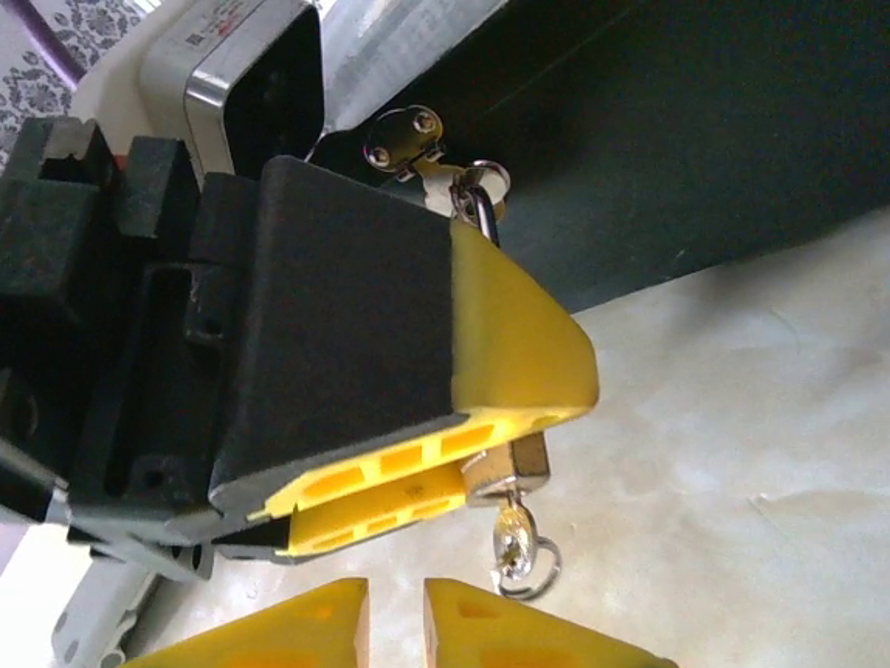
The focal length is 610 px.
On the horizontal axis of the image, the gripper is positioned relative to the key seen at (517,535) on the left.
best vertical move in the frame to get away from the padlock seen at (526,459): down
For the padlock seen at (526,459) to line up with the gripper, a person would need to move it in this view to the left.
